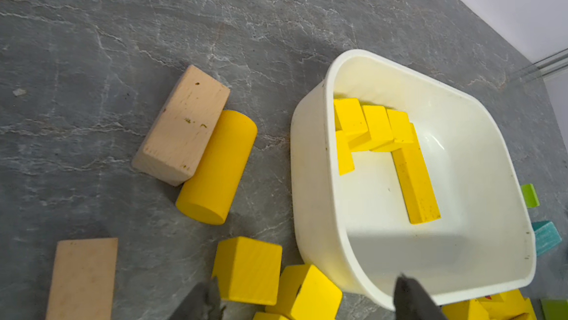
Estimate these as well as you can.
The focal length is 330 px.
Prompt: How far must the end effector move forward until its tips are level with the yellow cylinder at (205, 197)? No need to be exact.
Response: 8cm along the approach axis.

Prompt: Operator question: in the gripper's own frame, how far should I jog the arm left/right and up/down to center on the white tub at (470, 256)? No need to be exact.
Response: Shift 17cm right and 19cm down.

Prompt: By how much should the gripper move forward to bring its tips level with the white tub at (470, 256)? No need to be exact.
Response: Roughly 18cm ahead of the tips.

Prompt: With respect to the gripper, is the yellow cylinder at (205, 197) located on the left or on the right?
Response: Left, judging by the image.

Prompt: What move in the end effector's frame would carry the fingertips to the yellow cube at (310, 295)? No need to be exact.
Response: It's 1cm right, 9cm down and 7cm forward.

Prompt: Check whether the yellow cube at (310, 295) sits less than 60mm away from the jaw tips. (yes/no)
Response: No

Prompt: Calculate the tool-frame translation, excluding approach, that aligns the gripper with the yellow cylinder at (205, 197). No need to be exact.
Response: Move the gripper 5cm left and 3cm down.

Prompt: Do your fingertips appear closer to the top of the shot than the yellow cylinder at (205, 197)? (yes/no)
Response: No.

